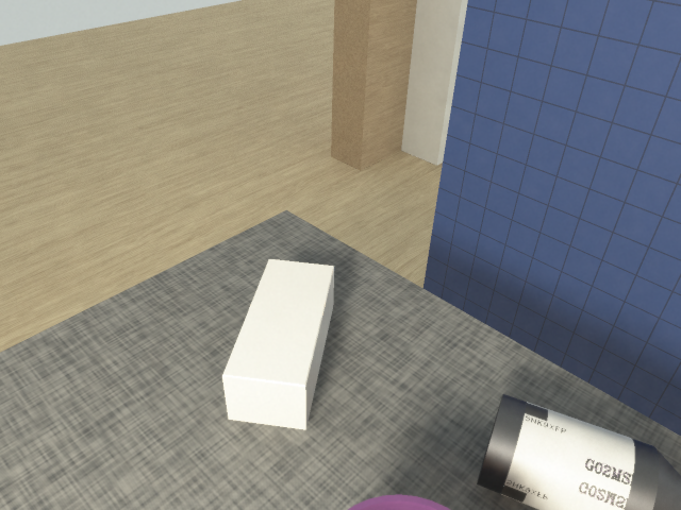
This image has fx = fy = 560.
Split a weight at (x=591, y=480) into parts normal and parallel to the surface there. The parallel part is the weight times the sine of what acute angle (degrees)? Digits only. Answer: 43
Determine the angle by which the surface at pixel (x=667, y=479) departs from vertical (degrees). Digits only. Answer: 56
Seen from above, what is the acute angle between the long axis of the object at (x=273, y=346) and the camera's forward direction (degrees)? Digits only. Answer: 7
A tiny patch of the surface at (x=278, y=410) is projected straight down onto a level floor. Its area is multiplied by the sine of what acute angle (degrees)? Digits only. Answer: 0
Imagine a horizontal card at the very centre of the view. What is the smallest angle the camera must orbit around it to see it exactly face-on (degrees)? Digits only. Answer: 53
